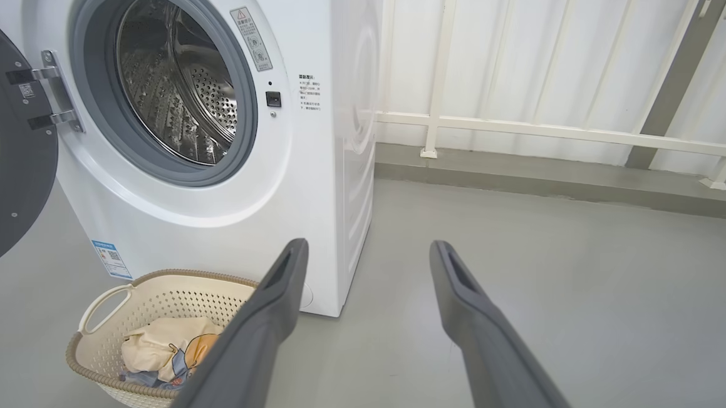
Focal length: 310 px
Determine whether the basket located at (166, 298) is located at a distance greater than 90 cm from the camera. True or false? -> false
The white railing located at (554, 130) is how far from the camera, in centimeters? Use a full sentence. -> Looking through the camera, the white railing located at (554, 130) is about 112.3 cm away.
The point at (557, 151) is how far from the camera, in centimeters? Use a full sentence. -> The point at (557, 151) sits 127.1 cm from the camera.
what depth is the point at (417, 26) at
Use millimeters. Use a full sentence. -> The camera is separated from the point at (417, 26) by 1087 mm.
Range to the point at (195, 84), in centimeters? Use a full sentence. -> The range from the camera to the point at (195, 84) is 64.3 cm.
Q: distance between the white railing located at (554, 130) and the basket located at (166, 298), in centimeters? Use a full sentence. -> The white railing located at (554, 130) and the basket located at (166, 298) are 126.7 cm apart.
